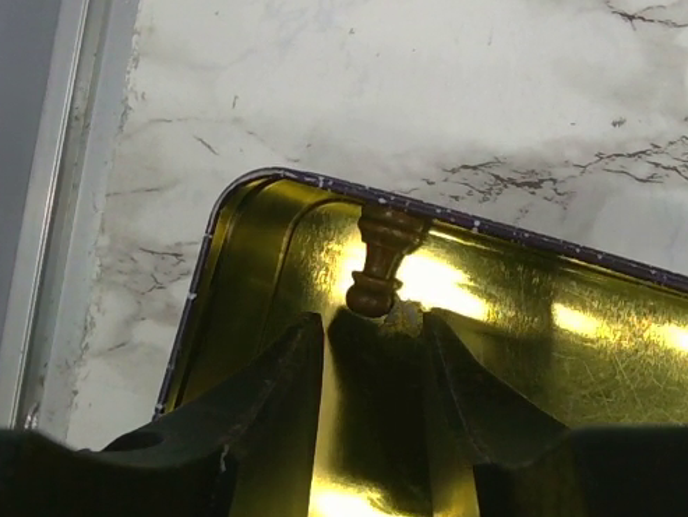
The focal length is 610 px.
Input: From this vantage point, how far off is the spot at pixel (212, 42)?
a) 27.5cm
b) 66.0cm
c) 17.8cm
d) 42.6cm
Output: c)
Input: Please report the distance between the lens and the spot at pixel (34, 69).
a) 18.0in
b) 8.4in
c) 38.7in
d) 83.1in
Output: b)
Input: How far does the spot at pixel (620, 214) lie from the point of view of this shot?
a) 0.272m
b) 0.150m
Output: b)
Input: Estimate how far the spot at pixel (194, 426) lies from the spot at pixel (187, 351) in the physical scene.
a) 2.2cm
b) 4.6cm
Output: b)
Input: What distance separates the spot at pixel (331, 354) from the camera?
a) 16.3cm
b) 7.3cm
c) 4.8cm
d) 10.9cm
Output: a)
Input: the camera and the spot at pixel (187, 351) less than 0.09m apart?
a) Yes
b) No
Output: b)
